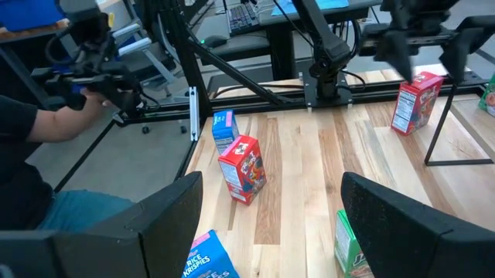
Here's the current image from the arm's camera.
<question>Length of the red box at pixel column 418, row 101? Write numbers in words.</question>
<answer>fourteen centimetres</answer>
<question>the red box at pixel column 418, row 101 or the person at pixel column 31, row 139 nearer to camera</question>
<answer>the red box</answer>
